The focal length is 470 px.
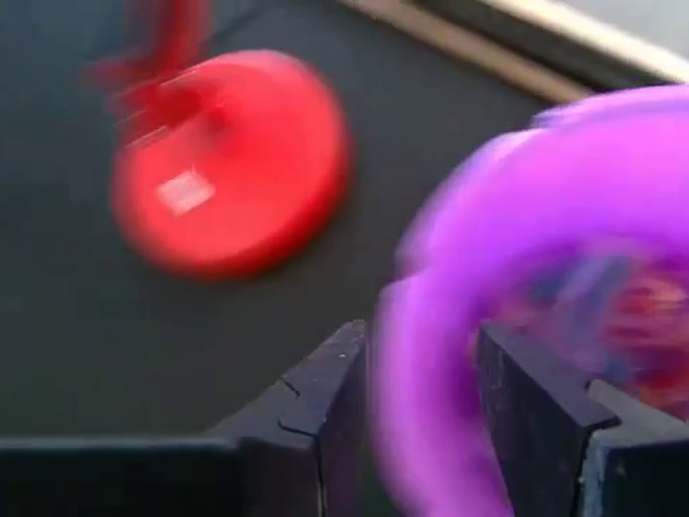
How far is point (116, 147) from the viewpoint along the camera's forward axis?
0.356 meters

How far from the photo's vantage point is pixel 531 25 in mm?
274

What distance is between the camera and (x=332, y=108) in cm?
29.5

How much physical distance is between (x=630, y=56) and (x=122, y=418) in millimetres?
381

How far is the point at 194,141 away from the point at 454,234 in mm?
217

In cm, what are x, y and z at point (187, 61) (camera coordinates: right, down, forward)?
(-8.4, -10.6, 25.8)

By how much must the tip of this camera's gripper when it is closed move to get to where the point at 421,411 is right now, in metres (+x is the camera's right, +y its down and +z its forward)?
(0.003, 0.028, 0.032)

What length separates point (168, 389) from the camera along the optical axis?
0.996 ft

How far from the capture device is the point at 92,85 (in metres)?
0.375

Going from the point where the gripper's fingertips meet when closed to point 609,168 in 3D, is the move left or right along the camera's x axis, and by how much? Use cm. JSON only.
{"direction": "right", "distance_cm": 7.6}

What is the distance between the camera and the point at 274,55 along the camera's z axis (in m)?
0.335

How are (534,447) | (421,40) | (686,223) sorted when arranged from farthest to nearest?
(421,40) > (686,223) > (534,447)

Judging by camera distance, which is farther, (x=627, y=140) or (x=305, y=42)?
(x=305, y=42)

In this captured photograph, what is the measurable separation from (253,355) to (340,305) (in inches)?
2.48

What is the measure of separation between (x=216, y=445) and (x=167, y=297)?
0.302 metres

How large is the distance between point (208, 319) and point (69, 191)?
0.154 metres

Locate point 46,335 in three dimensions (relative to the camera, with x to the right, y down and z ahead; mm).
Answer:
(-204, 53, 337)

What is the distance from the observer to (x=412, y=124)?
296 millimetres

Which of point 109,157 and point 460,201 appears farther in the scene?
point 109,157

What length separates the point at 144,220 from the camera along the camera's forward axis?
0.993 ft

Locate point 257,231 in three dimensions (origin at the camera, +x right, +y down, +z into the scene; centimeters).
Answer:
(-5.0, -1.5, 27.8)

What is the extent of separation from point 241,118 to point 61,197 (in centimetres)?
16.3

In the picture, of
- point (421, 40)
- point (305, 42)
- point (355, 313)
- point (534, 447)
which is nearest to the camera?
point (534, 447)

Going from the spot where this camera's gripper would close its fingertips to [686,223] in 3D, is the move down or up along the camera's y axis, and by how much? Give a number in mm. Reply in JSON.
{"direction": "up", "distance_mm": 34}

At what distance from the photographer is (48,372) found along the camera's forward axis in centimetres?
33.1

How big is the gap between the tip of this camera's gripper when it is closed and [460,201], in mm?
51

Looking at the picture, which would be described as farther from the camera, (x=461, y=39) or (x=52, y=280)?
(x=52, y=280)
